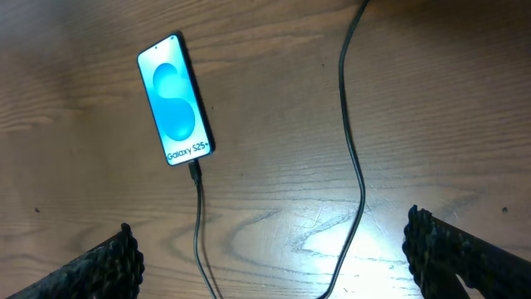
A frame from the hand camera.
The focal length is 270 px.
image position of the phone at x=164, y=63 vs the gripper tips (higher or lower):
Higher.
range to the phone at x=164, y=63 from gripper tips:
310 millimeters.
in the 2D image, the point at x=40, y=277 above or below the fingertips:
Below.
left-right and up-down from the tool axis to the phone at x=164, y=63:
Left 127 millimeters, then up 27 millimeters.
